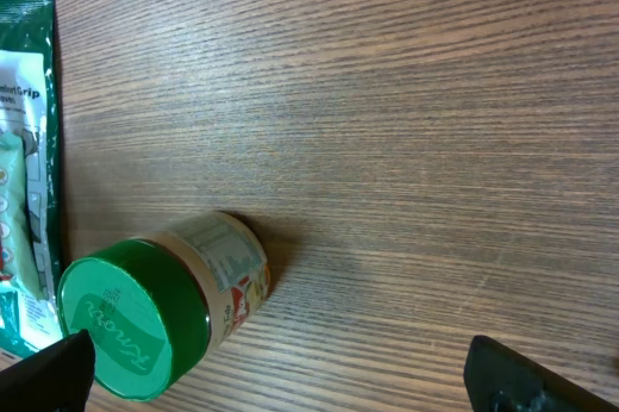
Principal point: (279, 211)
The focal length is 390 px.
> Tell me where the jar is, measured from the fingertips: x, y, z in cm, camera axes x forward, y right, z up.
(5.2, -4.4, 0.4)
